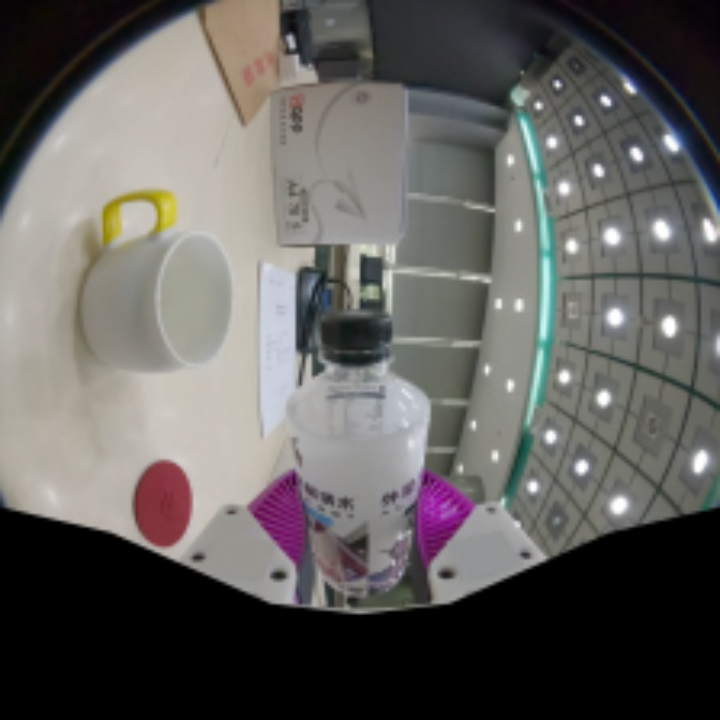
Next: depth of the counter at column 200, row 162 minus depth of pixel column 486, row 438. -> Approx. -14.3 feet
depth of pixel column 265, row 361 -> Approx. 1.5 feet
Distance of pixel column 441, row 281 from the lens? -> Approx. 16.1 feet
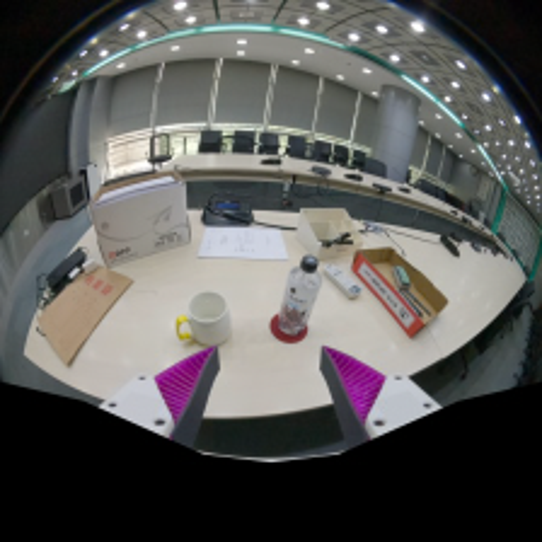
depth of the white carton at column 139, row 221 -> Approx. 1.7 feet
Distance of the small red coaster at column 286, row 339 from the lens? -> Approx. 1.5 feet
